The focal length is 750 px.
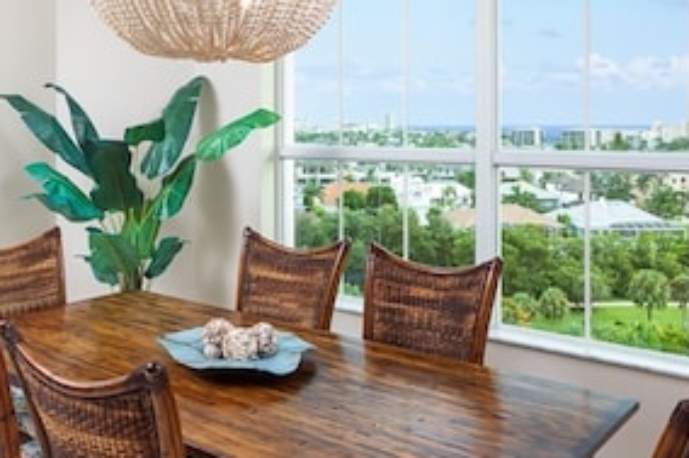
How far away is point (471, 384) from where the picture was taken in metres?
2.13

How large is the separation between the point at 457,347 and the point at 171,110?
83.2 inches

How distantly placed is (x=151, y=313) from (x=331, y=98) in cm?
164

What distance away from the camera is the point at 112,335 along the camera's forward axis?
8.19 feet

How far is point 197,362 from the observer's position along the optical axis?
213 cm

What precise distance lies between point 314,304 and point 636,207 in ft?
4.34

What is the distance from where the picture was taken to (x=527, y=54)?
325 centimetres

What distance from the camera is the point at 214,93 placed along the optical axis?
165 inches

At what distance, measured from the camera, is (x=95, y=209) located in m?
3.81

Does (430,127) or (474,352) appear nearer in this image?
(474,352)

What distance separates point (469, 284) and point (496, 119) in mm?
1030

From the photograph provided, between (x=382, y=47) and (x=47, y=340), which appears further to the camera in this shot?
(x=382, y=47)

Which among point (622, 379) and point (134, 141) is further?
point (134, 141)

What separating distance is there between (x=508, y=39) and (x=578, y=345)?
1317mm

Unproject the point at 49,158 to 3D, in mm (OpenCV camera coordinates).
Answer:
(-1748, -416, 4310)

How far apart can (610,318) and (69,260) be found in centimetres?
303

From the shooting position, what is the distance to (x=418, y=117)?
11.8 ft

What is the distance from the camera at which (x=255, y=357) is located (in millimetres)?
2143

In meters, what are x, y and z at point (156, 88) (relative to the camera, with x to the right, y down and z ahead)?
(-1.11, -0.82, 4.32)

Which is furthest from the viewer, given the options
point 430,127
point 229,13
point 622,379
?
point 430,127

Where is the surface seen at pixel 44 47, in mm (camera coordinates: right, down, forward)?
(-1744, -1056, 4222)

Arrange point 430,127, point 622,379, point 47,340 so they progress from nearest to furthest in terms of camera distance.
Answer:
point 47,340 < point 622,379 < point 430,127

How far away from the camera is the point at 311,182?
4032 millimetres
